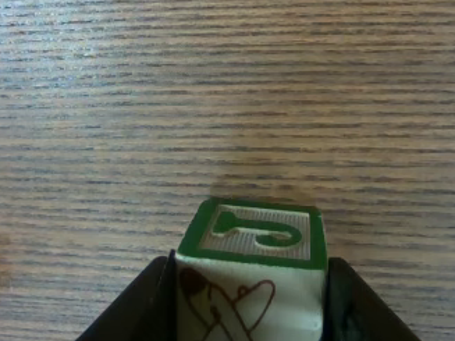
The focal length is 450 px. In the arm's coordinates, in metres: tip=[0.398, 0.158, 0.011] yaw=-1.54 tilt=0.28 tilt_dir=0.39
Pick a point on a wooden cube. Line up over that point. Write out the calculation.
Wooden cube: at (253, 280)
Where the gripper would land: (249, 278)
Gap right in the picture ≈ 0.001 m
Gap up in the picture ≈ 0.005 m
Picture right, in the arm's axes = (cos(yaw), sin(yaw)) = (cos(-1.54), sin(-1.54)) = (0.031, -1.000)
Picture up, in the arm's axes = (-sin(yaw), cos(yaw)) = (1.000, 0.031)
Move = gap right · picture right + gap up · picture up = 0.001 · (0.031, -1.000) + 0.005 · (1.000, 0.031) = (0.005, -0.001) m
New position = tip + move = (0.398, 0.158) + (0.005, -0.001) = (0.403, 0.157) m
Distance to move = √(0.005² + (-0.001)²) = 0.005 m
Lined up to begin with (within 0.02 m)? 0.005 < 0.02, so yes
